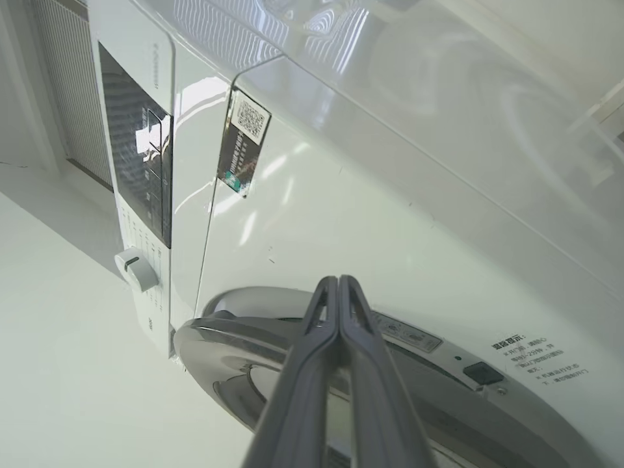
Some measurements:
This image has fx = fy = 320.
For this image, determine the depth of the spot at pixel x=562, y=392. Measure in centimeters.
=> 17.9 centimeters
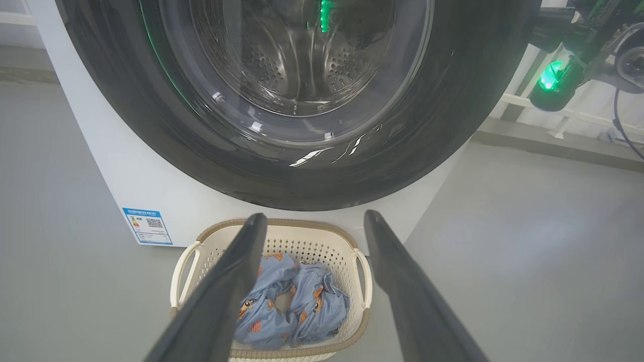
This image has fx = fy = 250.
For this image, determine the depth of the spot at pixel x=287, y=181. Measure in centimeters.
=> 37.6 centimeters
